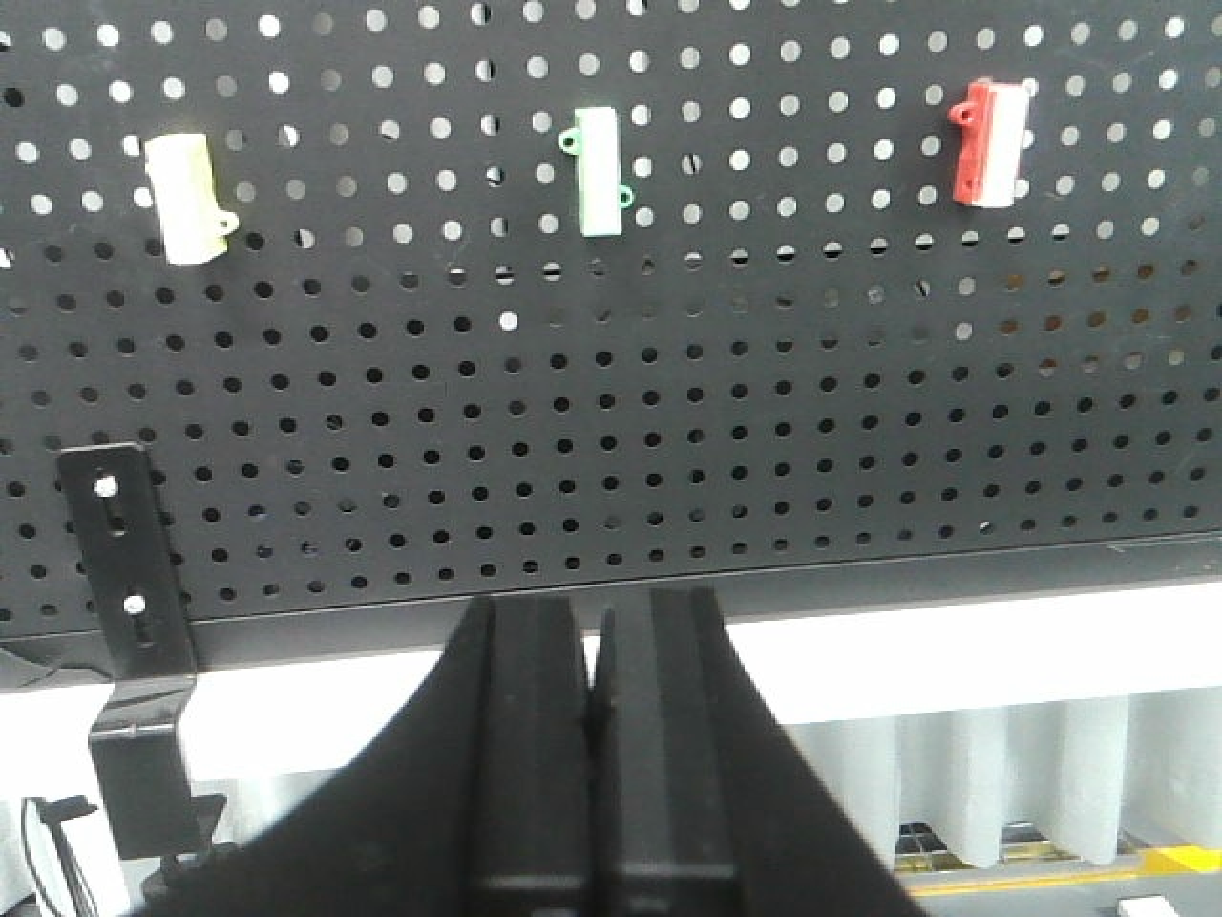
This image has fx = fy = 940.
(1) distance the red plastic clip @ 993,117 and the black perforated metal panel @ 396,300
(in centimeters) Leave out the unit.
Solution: 20.0
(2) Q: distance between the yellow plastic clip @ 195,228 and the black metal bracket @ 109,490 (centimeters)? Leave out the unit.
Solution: 10.4
